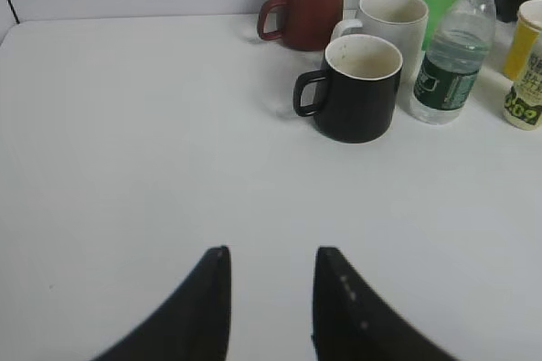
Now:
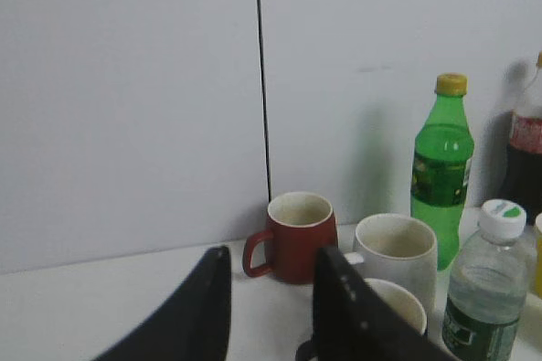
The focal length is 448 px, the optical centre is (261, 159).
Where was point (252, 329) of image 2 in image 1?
[261, 77]
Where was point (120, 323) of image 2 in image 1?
[152, 63]
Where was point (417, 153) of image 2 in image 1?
out of view
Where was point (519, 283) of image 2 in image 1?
[485, 43]
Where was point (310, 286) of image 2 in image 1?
[313, 52]
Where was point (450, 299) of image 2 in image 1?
[426, 55]
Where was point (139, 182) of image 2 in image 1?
out of view
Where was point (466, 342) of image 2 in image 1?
[430, 89]
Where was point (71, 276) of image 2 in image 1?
[106, 27]
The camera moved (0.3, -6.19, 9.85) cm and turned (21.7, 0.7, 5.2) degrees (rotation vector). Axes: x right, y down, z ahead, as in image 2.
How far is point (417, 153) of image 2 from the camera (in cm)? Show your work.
In image 1: out of view, so can't triangulate
Depth ~ 50.5 cm
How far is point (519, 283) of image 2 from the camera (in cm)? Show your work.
In image 1: (485, 43)
Lens distortion: small
Corrected for the turn = (485, 43) rotated by (-21.7, -0.7, -5.2) degrees = (468, 197)
Parallax in y = 197 - 283 = -86 px
Pixels from centre = 197 - 159 = 38 px
Depth = (focal length * move down - pixels from centre * move ahead) / parallax = (448 * (-6.19) - 38 * 9.85) / (-86) = (-2773.12 - 374.3) / (-86) = -3147.42 / (-86) = 36.6 cm
